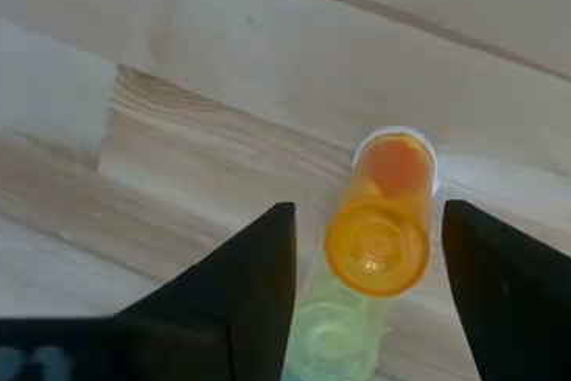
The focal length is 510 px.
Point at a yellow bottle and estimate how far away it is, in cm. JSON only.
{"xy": [333, 338], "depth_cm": 11.3}
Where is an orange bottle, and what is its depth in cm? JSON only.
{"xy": [375, 238], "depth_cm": 10.4}
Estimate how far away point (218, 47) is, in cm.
16.6
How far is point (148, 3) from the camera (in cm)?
16.8
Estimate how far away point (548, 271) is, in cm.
7.2
